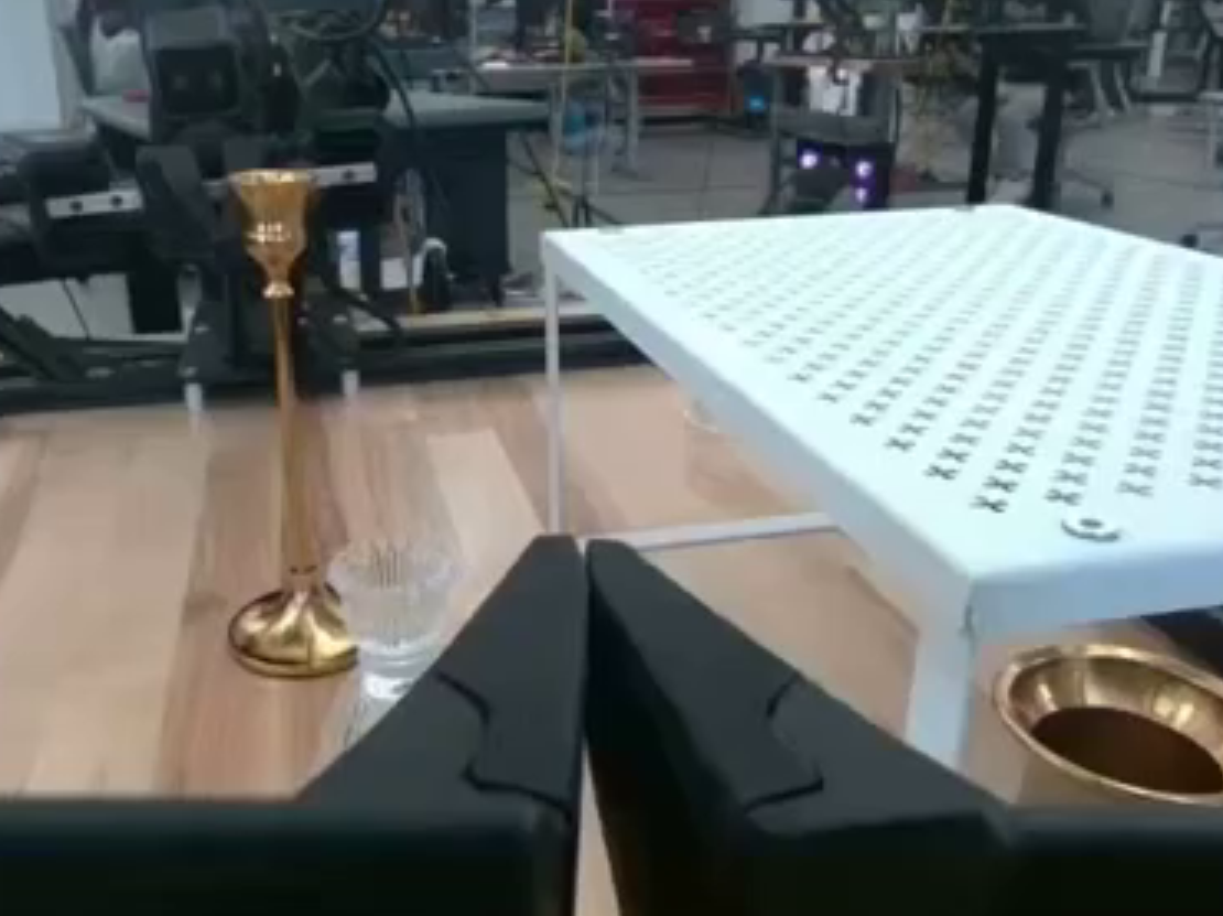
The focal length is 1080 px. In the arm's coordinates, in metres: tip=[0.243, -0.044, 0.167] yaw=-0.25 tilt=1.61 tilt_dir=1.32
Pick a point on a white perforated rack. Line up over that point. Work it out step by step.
White perforated rack: at (1108, 424)
Going straight down, the gripper lands: below the picture
Gap right in the picture ≈ 0.129 m
Gap up in the picture ≈ 0.127 m
Picture right, in the arm's axes = (cos(yaw), sin(yaw)) = (cos(-0.25), sin(-0.25)) = (0.969, -0.247)
Picture up, in the arm's axes = (-sin(yaw), cos(yaw)) = (0.247, 0.969)
Move = gap right · picture right + gap up · picture up = 0.129 · (0.969, -0.247) + 0.127 · (0.247, 0.969) = (0.156, 0.091) m
New position = tip + move = (0.243, -0.044) + (0.156, 0.091) = (0.399, 0.047) m
Distance to move = √(0.156² + 0.091²) = 0.181 m
Lined up before moving (within 0.02 m)? 0.181 ≥ 0.02, so no
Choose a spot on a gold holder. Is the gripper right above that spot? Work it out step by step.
Gold holder: at (292, 643)
Going straight down, the gripper lands: below the picture
Gap right in the picture ≈ -0.090 m
Gap up in the picture ≈ 0.280 m
Picture right, in the arm's axes = (cos(yaw), sin(yaw)) = (cos(-0.25), sin(-0.25)) = (0.969, -0.247)
Picture up, in the arm's axes = (-sin(yaw), cos(yaw)) = (0.247, 0.969)
Move = gap right · picture right + gap up · picture up = -0.090 · (0.969, -0.247) + 0.280 · (0.247, 0.969) = (-0.018, 0.294) m
New position = tip + move = (0.243, -0.044) + (-0.018, 0.294) = (0.225, 0.250) m
Distance to move = √((-0.018)² + 0.294²) = 0.295 m
Lined up (within 0.02 m)? 0.295 ≥ 0.02, so no
